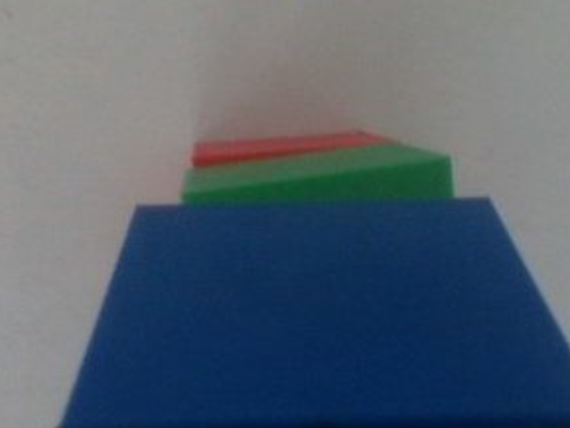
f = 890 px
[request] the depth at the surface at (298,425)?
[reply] 96 mm
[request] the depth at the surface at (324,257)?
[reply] 130 mm
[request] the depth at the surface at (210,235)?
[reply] 132 mm
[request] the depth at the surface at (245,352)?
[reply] 108 mm
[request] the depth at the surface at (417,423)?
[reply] 98 mm
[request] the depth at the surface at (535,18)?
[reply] 261 mm
